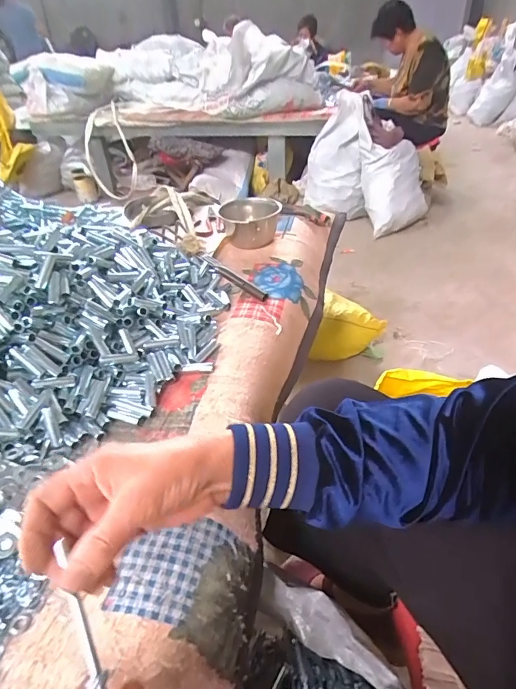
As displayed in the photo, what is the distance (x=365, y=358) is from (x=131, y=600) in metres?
1.15

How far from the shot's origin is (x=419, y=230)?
2.35m

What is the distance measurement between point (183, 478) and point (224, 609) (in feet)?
0.45

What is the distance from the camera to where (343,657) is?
1.309 ft

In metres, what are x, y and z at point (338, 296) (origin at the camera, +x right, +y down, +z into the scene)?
(0.268, -0.158, 1.411)

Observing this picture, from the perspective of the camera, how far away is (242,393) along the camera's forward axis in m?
0.49

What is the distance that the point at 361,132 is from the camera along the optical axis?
2107mm

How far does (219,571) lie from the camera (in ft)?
1.13

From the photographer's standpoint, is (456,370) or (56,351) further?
(456,370)

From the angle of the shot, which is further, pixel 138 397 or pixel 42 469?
pixel 138 397

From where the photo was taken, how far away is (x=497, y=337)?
57.77 inches

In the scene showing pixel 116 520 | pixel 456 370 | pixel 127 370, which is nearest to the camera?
pixel 116 520

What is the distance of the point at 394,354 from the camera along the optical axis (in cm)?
137.7

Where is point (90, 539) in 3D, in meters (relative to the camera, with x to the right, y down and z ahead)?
(-0.099, 0.115, 0.249)

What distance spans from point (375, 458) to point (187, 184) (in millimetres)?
2426

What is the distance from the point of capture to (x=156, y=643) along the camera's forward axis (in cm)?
29.3

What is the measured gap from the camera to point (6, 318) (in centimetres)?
46.6

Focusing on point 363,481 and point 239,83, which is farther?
point 239,83

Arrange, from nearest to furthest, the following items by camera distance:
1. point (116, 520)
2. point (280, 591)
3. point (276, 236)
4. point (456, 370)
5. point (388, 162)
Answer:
point (116, 520), point (280, 591), point (276, 236), point (456, 370), point (388, 162)

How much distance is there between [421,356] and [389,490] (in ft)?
3.68

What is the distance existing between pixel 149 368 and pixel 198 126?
2.27 meters

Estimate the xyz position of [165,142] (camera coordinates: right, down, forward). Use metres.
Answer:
(-0.486, -1.060, 2.229)

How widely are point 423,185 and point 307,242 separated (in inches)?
71.88
